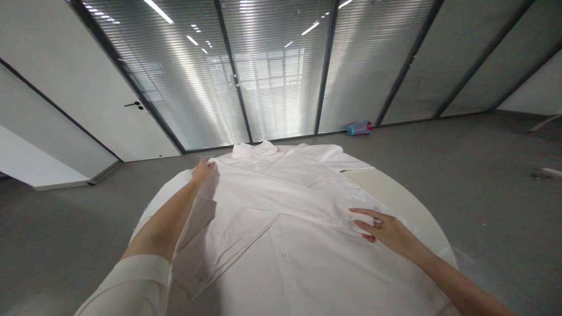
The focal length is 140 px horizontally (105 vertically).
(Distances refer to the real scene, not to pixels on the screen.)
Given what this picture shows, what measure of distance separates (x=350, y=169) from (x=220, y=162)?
50.9cm

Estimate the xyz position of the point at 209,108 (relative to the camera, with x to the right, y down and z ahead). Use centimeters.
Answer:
(-167.8, -152.1, 323.0)

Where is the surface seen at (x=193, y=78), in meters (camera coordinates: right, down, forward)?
(-1.766, -2.115, 2.770)

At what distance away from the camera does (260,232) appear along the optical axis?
338 mm

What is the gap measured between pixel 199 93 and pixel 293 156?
3472 millimetres

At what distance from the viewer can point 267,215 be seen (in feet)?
1.24

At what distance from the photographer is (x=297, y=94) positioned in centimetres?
715.7

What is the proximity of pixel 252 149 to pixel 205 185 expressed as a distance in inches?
11.32

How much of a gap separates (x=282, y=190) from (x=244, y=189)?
4.92 inches

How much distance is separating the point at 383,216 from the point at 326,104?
7.560 ft

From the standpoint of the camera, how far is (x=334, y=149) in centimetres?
68.4

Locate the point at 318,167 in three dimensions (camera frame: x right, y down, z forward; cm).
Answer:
(13.9, 4.7, 56.5)

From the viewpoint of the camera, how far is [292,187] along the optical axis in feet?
1.54

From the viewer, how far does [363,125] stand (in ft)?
7.75

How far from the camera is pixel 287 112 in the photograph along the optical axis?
258.27 inches

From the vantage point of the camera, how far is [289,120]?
20.065 ft

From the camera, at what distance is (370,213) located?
346mm

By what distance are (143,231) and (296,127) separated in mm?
6136
